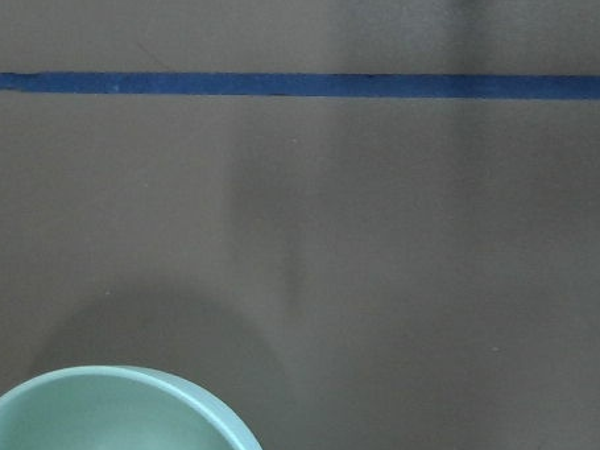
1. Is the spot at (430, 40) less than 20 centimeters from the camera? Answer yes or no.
No
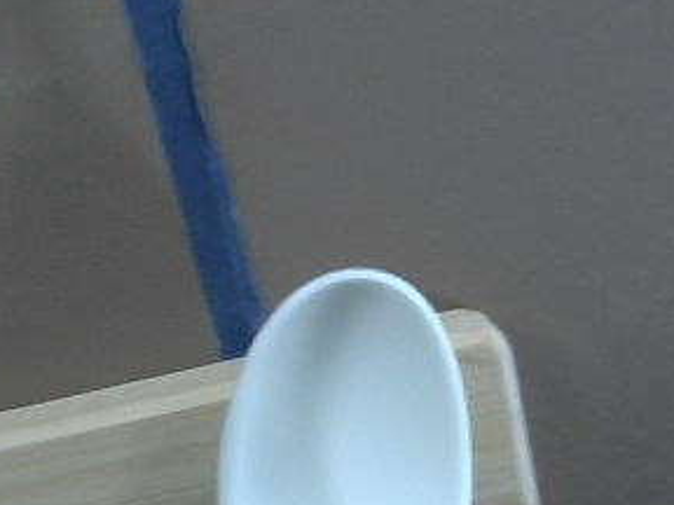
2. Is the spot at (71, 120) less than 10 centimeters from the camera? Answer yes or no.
No
